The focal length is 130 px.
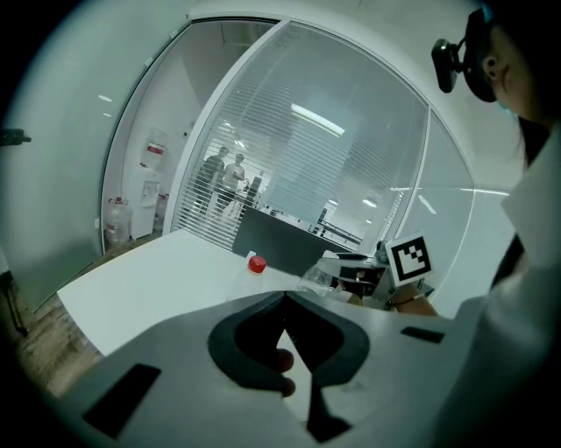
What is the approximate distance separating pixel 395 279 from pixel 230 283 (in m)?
0.47

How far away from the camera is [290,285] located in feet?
1.90

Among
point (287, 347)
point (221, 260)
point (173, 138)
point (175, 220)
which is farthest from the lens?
point (173, 138)

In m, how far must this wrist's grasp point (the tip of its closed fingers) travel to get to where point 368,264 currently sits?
0.15

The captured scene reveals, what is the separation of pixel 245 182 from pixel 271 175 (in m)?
0.13

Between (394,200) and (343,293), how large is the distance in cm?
65.0

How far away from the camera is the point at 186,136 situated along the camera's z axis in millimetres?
1528

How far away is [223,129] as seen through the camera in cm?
55.0

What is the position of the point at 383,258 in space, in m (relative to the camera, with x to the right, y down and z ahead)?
(0.159, 0.053, 0.176)

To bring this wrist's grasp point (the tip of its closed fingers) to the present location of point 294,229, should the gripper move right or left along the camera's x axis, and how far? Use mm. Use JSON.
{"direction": "right", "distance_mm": 50}

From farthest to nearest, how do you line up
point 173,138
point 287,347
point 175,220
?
point 173,138 → point 175,220 → point 287,347

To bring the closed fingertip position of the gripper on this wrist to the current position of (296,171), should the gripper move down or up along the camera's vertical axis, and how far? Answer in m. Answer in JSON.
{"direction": "up", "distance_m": 0.325}

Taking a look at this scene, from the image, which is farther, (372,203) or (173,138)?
(173,138)

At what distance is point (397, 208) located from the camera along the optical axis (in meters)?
0.68

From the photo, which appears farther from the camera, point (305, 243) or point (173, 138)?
point (173, 138)

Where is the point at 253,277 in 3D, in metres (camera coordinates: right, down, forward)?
(-0.052, 0.096, 0.228)

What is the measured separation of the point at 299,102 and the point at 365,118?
1.272ft

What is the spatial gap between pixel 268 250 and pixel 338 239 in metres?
0.40

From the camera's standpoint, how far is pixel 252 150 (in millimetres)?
591

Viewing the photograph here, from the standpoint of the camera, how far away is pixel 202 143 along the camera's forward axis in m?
0.55

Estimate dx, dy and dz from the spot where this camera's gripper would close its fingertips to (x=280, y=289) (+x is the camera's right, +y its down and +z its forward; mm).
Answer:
(-19, 218, 415)

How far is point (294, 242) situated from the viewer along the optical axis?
63.2 centimetres

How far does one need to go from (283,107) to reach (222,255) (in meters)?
0.80

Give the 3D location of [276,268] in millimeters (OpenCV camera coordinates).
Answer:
(-32, 222, 657)

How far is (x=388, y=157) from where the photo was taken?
0.61 metres

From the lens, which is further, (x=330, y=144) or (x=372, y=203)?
(x=372, y=203)

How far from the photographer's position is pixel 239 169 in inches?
23.85
